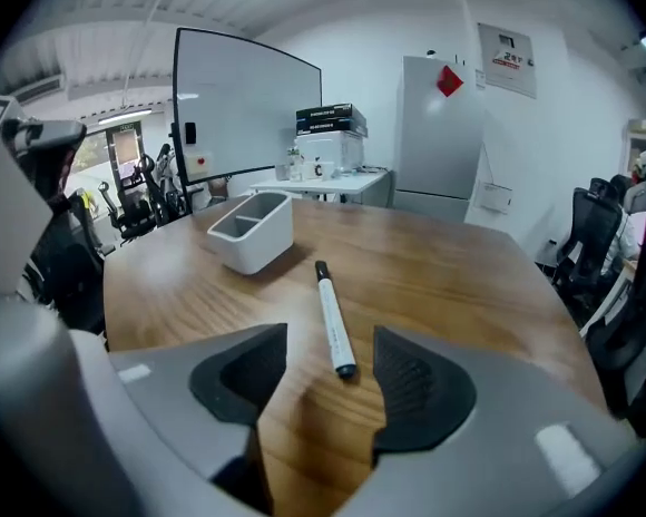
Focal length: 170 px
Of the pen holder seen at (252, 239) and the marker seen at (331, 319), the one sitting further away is the pen holder.
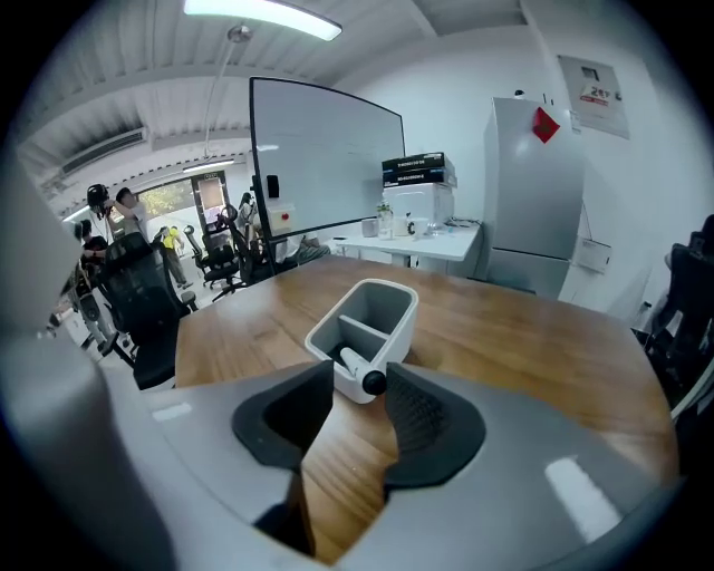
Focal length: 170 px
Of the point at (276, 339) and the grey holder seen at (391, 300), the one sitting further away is the point at (276, 339).
